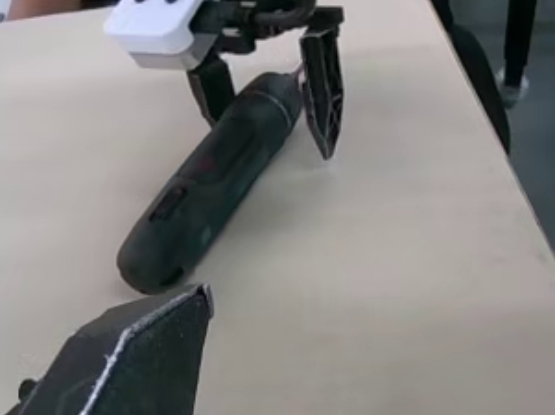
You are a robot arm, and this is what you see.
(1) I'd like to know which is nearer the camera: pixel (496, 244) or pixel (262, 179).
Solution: That would be pixel (496, 244).
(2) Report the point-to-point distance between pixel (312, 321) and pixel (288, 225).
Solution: Around 7.1 cm, point to point.
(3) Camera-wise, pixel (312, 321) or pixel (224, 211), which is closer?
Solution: Pixel (312, 321).
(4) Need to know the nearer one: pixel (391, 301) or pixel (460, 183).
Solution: Going with pixel (391, 301).
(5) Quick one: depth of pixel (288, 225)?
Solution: That's 40.0 cm.
